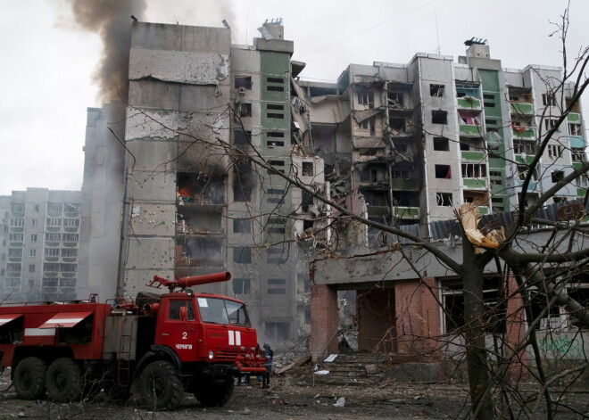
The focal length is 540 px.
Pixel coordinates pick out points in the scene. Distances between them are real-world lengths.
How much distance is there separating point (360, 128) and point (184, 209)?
18041mm

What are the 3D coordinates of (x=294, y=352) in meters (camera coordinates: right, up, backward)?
(0.03, -8.77, -33.12)

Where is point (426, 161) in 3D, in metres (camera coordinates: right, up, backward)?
(11.59, 4.24, -47.50)

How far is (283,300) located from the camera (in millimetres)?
43531

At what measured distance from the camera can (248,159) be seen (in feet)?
13.5

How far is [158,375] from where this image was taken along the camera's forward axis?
1142cm

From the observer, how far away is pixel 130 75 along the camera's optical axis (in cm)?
4447

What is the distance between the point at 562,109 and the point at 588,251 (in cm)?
107

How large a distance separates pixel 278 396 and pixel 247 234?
29715 millimetres

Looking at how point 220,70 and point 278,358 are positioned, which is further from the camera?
point 220,70

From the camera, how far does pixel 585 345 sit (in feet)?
52.5

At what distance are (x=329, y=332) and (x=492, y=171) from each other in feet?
111

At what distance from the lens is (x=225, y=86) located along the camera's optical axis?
45562 mm

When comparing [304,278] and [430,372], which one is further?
[304,278]

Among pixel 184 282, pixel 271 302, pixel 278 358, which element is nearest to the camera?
pixel 184 282

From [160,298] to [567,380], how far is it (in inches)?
406

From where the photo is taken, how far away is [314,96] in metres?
53.8

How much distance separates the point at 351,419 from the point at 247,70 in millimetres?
40891

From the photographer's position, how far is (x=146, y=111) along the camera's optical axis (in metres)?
44.5

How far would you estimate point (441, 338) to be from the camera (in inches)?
147

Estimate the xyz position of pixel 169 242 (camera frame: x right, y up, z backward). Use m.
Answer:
(-9.78, -2.57, -42.06)

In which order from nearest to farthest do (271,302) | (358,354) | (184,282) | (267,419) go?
(267,419) < (184,282) < (358,354) < (271,302)

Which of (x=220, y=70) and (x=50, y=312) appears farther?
(x=220, y=70)
